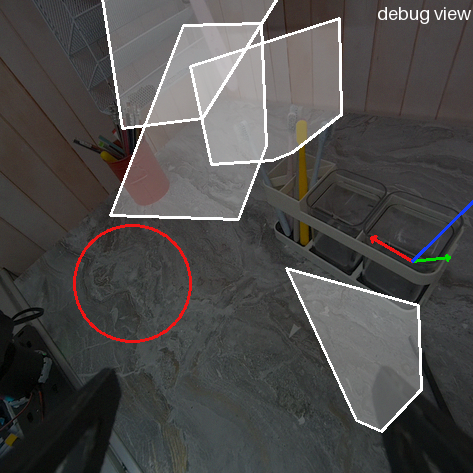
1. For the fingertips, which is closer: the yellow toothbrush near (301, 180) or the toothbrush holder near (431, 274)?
the toothbrush holder
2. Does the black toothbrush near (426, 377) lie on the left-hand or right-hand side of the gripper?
right
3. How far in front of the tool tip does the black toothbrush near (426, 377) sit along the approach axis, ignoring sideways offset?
13.5 centimeters
